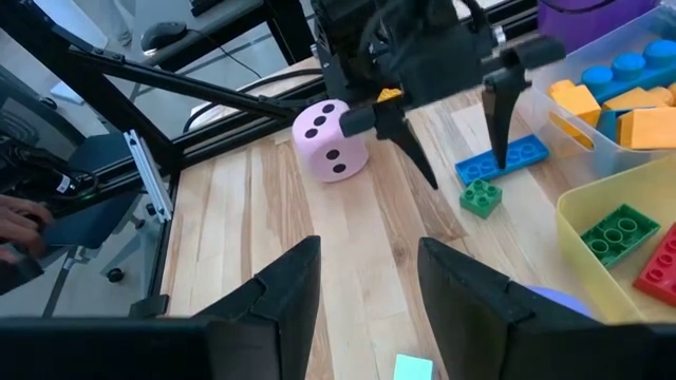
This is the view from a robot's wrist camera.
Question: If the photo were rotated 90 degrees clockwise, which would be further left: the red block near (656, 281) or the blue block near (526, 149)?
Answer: The red block.

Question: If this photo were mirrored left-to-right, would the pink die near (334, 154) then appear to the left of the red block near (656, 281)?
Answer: No.

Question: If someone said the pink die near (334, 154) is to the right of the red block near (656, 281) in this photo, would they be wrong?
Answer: Yes.

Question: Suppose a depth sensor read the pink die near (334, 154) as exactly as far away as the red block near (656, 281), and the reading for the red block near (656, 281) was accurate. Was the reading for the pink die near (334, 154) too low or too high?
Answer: Too low.

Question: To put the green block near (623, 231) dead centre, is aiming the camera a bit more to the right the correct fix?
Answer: Yes.

